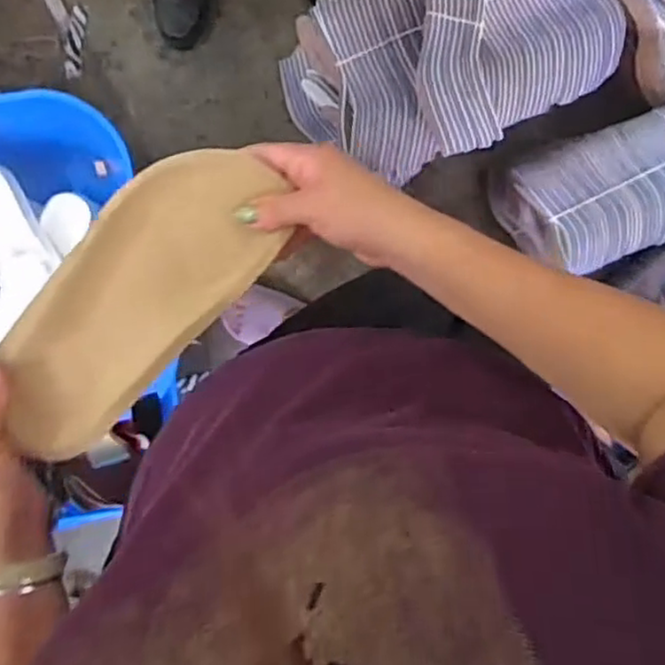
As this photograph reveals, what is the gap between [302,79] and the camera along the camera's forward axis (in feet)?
3.451

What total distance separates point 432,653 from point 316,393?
19.1 centimetres

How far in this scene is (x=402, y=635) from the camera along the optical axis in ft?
0.742

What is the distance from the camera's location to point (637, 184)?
3.658 ft

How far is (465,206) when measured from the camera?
1.366 m

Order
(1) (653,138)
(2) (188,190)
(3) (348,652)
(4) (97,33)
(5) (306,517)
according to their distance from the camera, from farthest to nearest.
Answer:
(4) (97,33) → (1) (653,138) → (2) (188,190) → (5) (306,517) → (3) (348,652)

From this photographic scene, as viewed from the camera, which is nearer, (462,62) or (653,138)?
(462,62)

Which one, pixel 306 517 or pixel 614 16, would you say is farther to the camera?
pixel 614 16

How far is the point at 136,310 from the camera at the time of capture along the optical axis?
46.6cm

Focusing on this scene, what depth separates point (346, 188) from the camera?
450mm

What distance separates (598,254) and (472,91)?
1.479 ft

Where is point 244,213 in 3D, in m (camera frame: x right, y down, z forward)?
(-0.059, -0.081, 0.460)

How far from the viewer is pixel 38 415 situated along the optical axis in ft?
1.537

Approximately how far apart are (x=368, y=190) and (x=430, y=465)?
0.237 metres

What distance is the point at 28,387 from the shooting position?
46.5cm

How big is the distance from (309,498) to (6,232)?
97.5 centimetres

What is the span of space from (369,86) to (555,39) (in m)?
0.262

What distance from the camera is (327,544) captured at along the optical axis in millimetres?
252

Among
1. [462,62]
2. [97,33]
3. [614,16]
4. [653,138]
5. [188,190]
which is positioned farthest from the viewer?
[97,33]

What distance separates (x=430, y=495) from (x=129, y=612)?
12.2 cm

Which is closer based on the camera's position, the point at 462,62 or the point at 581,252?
the point at 462,62

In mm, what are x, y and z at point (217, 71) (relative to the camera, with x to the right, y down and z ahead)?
(-226, -519, 1335)

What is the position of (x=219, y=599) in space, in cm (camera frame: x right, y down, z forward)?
(-4.1, 9.7, 26.1)
